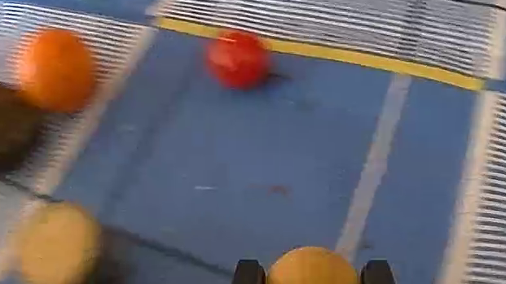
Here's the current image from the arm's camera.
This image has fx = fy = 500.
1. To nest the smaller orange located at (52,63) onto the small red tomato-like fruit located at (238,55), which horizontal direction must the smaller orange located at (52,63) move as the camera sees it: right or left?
Right
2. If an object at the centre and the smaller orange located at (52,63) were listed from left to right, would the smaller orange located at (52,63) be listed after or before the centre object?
Before
